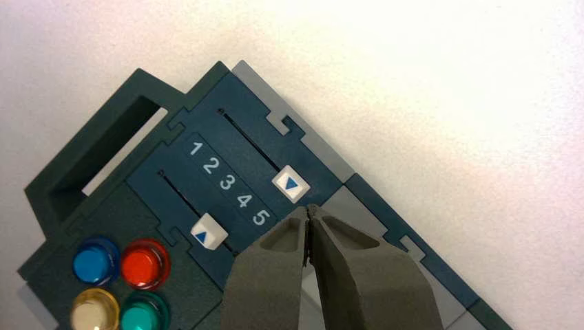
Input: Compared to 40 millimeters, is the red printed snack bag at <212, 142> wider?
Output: Not in view.
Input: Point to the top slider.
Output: <290, 183>
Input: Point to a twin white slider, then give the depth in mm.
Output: <208, 233>, 167 millimeters
